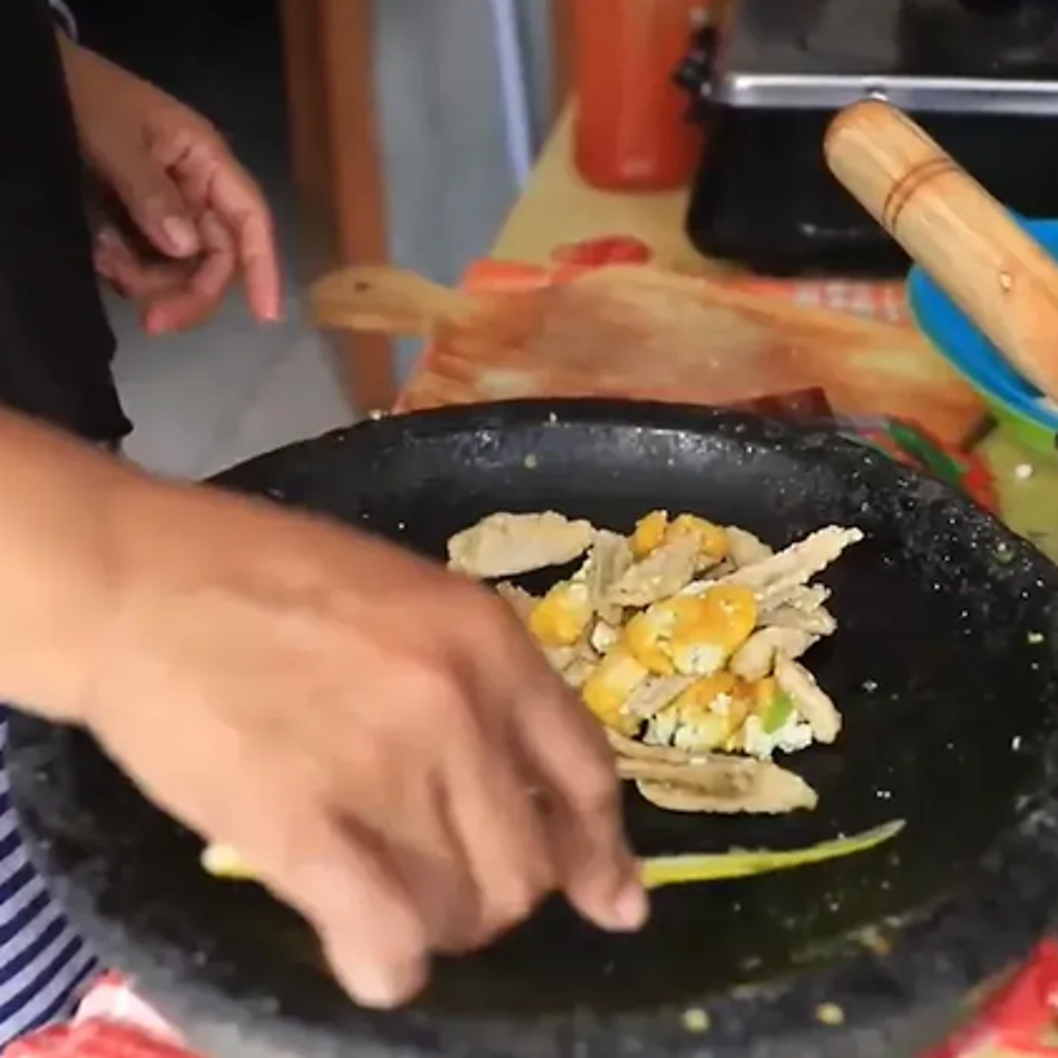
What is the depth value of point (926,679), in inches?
Roughly 39.0in.
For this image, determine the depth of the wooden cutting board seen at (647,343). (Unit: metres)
Roughly 1.278m.
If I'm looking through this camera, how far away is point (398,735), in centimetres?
Roughly 78.3cm.
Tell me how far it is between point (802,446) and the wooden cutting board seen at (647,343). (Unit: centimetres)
Roughly 21.0cm.
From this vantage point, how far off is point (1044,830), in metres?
Roughly 0.887m.
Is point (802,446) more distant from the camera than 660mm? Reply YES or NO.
YES.
